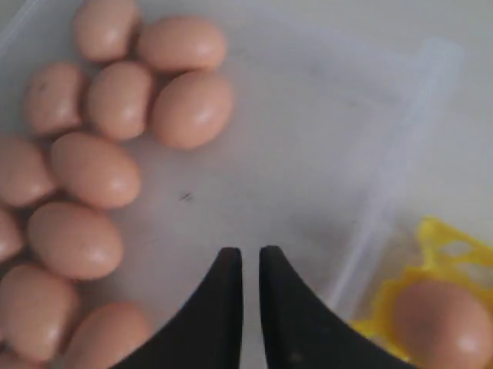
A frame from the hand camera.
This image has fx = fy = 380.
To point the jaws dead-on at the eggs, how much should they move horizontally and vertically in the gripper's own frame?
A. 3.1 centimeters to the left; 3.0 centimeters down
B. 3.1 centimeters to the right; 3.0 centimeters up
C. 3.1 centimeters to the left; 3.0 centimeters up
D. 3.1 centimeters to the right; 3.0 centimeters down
C.
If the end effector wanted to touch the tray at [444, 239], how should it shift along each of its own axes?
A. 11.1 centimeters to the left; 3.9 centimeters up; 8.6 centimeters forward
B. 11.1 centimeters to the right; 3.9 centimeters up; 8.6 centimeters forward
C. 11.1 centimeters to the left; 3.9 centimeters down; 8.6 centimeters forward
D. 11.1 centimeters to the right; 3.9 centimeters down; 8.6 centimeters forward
D.
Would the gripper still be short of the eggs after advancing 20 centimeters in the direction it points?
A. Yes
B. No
B.
